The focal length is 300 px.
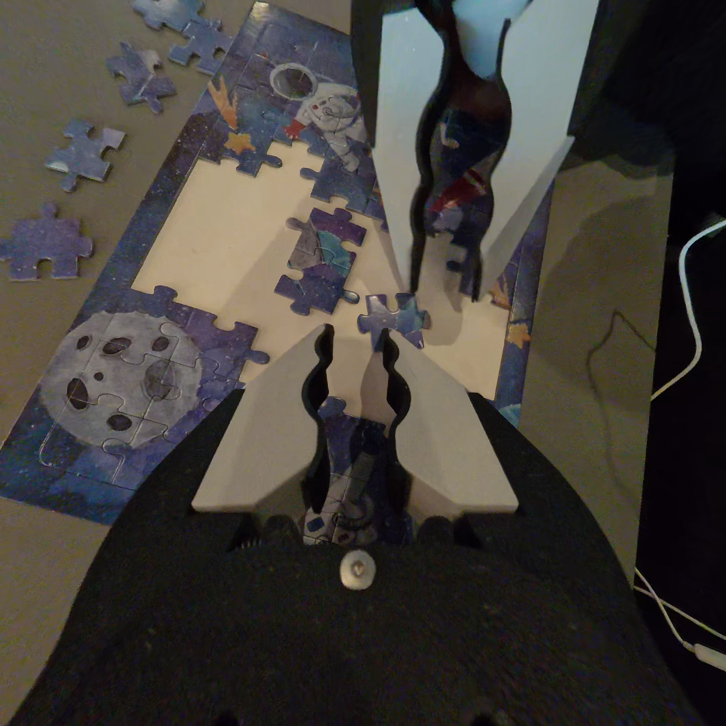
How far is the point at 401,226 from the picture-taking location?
0.447 ft

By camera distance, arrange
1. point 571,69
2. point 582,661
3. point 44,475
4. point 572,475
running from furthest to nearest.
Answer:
1. point 572,475
2. point 44,475
3. point 571,69
4. point 582,661

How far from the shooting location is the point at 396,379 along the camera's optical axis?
0.105 m

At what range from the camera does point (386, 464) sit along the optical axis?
0.469ft

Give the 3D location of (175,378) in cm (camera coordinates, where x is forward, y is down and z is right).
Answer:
(13.9, 0.7, -8.6)

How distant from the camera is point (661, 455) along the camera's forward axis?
0.544 feet

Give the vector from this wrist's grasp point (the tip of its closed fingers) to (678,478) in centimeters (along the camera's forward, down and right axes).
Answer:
(0.4, 7.4, 16.3)

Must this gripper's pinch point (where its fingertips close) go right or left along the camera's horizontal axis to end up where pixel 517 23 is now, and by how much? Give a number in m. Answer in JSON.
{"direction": "right", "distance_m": 0.049}

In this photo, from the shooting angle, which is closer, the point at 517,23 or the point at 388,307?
the point at 517,23

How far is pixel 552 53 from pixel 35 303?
0.224 metres

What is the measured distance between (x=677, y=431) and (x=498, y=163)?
17.0 cm

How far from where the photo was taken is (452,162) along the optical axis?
18.8cm

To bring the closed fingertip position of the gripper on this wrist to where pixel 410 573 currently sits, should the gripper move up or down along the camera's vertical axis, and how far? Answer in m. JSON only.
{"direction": "down", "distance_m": 0.049}

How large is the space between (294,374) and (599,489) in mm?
165

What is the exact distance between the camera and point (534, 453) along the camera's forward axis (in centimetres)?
7.6

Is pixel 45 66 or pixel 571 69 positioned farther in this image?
pixel 45 66

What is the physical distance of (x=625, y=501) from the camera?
15.6cm

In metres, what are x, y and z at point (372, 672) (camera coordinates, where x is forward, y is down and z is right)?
(0.040, 0.041, 0.001)

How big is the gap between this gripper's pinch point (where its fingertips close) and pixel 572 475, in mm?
129

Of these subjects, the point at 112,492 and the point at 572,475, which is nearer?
the point at 112,492

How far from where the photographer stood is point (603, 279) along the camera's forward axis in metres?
0.185

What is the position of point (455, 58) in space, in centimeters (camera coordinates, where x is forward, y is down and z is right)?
(13.6, -13.6, 4.1)

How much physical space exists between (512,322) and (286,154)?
16.0cm

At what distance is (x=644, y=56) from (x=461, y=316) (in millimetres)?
189

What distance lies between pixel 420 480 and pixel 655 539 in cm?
17.5

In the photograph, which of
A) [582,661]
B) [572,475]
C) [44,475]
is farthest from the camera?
[572,475]

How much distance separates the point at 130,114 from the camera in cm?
16.5
